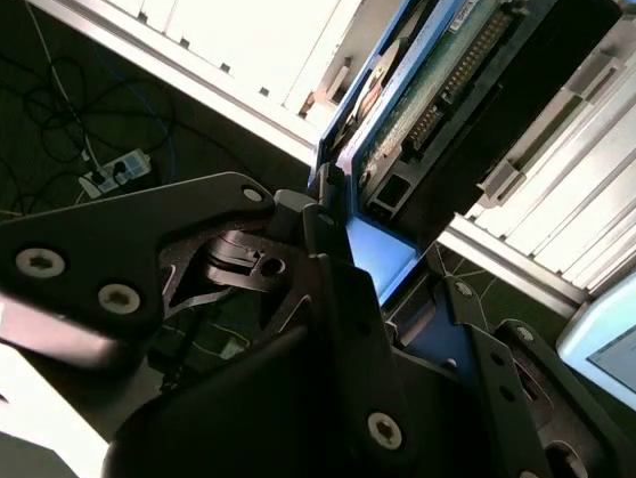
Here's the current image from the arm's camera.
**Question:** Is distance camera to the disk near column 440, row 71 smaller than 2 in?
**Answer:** no

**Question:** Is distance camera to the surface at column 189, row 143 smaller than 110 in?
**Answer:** yes

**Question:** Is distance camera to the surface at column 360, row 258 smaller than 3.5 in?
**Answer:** no

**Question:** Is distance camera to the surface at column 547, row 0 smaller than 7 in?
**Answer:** yes

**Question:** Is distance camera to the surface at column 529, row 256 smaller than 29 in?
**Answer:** yes

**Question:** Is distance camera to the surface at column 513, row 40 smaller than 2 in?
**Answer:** no

